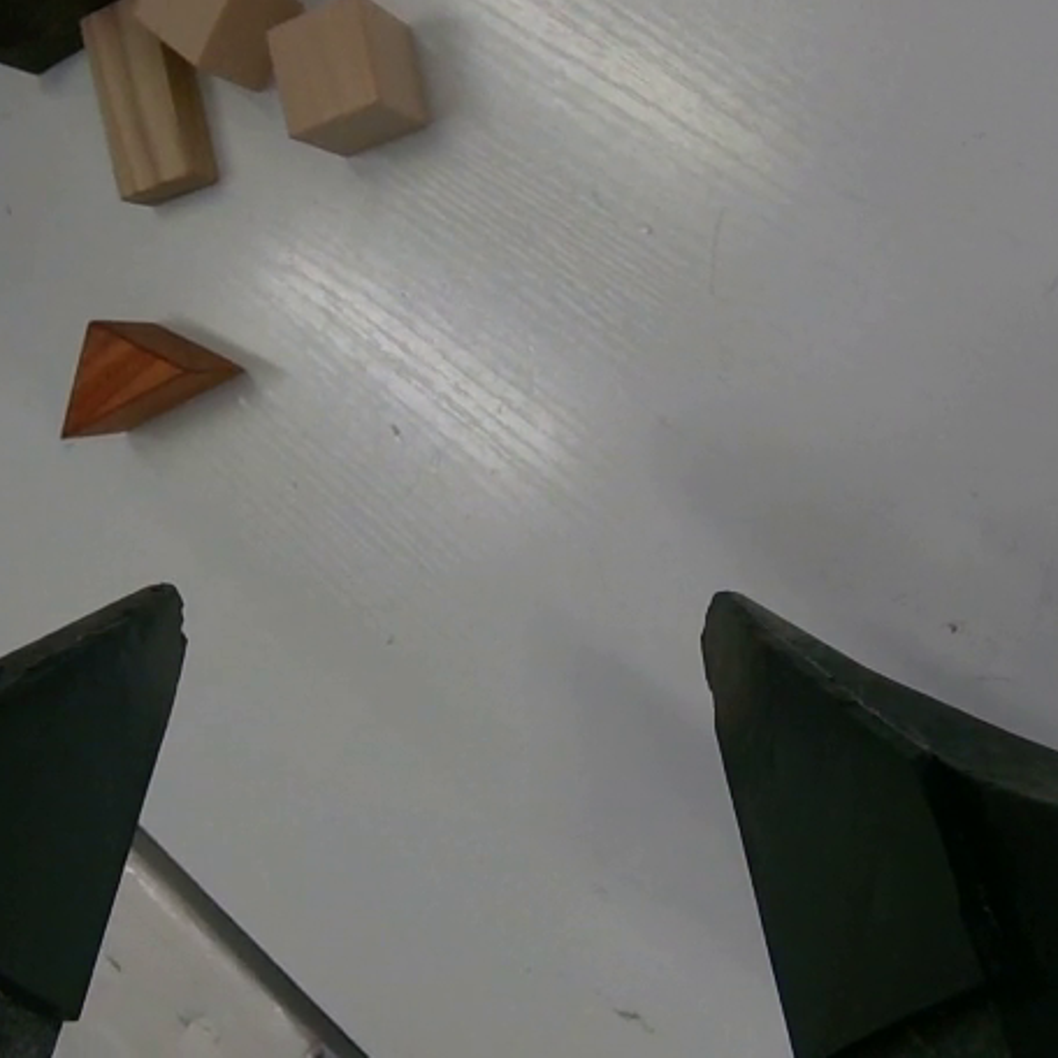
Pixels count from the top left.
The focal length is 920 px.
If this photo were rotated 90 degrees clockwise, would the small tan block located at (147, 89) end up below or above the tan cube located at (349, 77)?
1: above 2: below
1
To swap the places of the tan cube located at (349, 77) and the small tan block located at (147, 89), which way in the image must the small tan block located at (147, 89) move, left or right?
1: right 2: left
1
